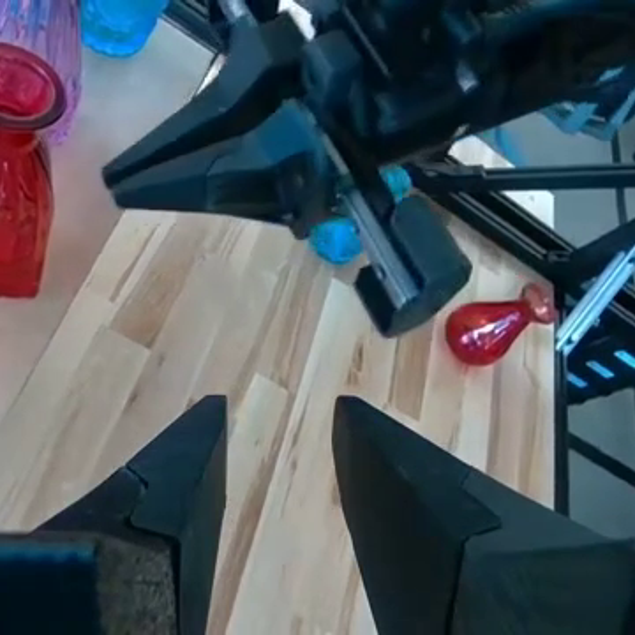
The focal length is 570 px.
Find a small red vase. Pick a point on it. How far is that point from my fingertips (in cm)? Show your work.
Where the fingertips would meet: at (289, 422), depth: about 11.0 cm
Small red vase: at (485, 325), depth: about 58.5 cm
Ahead = object depth - fingertip depth = 58.5 - 11.0 = 47.5 cm
Right of the fingertips: about 24.6 cm
Down from the fingertips: about -1.6 cm
Straight-line distance = sqrt(ahead^2 + right^2 + down^2) = sqrt(47.5^2 + 24.6^2 + (-1.6)^2) = 53.5 cm
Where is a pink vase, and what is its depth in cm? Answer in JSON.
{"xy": [46, 34], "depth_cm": 26.3}
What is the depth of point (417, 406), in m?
0.563
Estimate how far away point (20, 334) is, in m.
0.267
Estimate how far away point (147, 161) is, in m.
0.216
